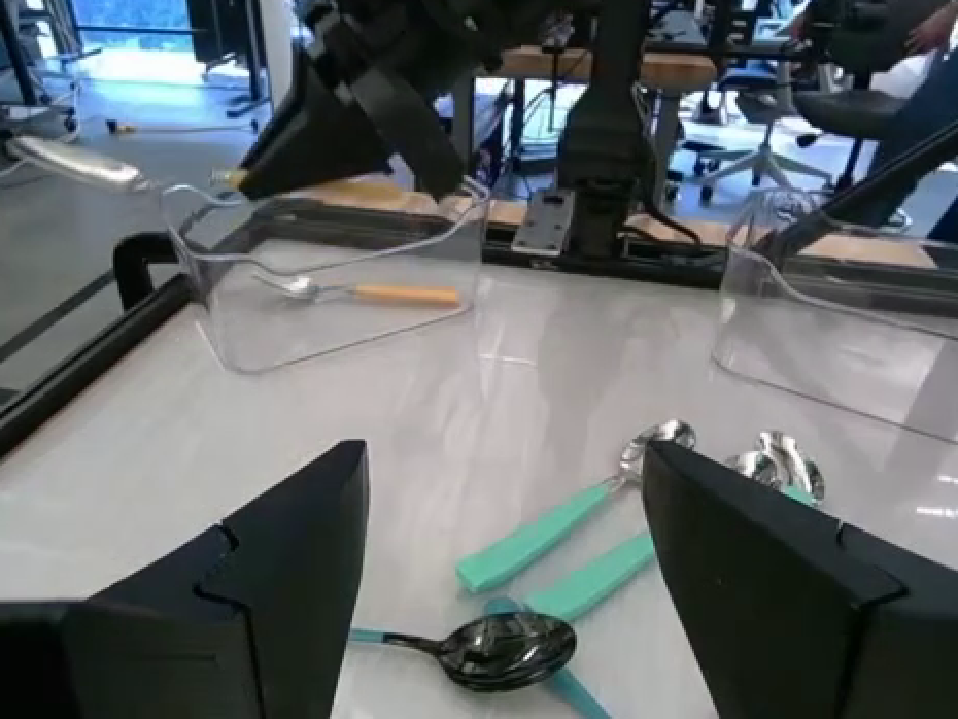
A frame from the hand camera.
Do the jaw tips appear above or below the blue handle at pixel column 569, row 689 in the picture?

above

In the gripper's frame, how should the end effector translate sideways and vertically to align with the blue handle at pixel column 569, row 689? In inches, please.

right 1.8; down 7.6

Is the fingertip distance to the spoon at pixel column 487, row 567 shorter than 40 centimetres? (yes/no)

yes

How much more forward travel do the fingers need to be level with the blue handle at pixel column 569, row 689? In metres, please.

0.139

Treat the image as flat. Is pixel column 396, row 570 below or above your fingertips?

below

